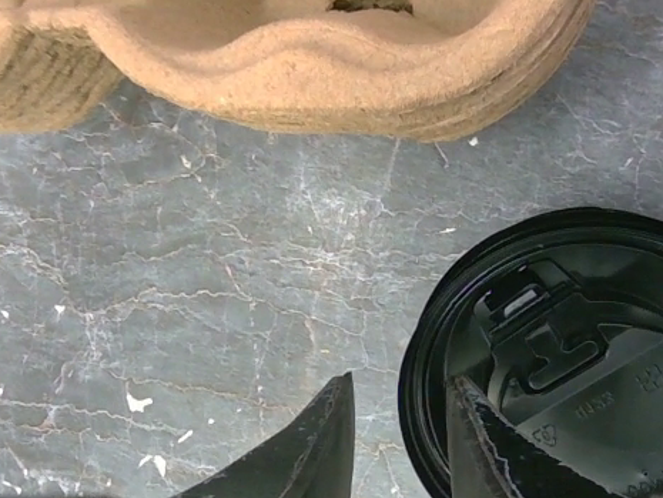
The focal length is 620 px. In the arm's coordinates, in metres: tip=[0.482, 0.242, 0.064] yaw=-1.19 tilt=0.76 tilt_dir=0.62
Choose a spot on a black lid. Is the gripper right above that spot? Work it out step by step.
Black lid: at (596, 317)
Spot straight below the gripper: (412, 373)
Gap right in the picture ~ 0.046 m
Gap up in the picture ~ 0.016 m
Picture right, in the arm's axes = (cos(yaw), sin(yaw)) = (cos(-1.19), sin(-1.19)) = (0.372, -0.928)
Picture up, in the arm's axes = (-sin(yaw), cos(yaw)) = (0.928, 0.372)
Move = gap right * picture right + gap up * picture up = 0.046 * (0.372, -0.928) + 0.016 * (0.928, 0.372) = (0.032, -0.037) m
Goal = tip + move = (0.482, 0.242) + (0.032, -0.037) = (0.514, 0.205) m
Distance to move = sqrt(0.032**2 + (-0.037)**2) = 0.049 m
Lined up (within 0.02 m)? 0.049 >= 0.02, so no
